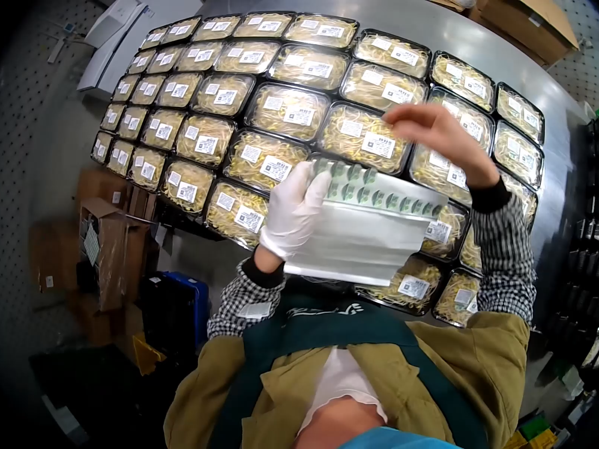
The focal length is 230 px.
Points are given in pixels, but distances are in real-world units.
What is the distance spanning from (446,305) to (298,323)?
1.062ft

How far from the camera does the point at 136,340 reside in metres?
1.500

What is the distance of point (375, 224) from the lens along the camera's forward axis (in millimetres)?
310

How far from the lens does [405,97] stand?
39.1 centimetres

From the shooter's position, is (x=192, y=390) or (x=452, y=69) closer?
(x=192, y=390)

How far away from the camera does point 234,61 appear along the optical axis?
19.20 inches

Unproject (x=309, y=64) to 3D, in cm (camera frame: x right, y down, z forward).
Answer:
(1.7, -36.4, 43.5)

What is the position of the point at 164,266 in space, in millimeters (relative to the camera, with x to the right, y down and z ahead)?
(-1171, 355, 1731)

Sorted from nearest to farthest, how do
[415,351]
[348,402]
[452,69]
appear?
1. [348,402]
2. [415,351]
3. [452,69]

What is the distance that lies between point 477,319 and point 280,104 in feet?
1.775

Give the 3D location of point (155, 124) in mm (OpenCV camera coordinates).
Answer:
(-434, -295, 544)

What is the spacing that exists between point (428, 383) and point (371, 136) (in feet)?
1.389

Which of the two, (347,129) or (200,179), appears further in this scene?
(200,179)

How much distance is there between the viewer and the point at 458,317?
0.396 m

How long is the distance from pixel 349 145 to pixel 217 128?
1.034ft

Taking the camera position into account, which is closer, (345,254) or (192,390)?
(192,390)

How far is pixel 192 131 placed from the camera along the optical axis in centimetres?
51.0

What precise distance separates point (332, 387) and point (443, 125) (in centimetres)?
30.8

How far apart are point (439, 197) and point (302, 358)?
11.22 inches

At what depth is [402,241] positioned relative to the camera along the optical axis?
337mm

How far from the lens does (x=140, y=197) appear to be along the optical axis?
1.668 metres

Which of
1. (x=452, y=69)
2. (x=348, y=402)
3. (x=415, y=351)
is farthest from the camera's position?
(x=452, y=69)

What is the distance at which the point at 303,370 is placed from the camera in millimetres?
206
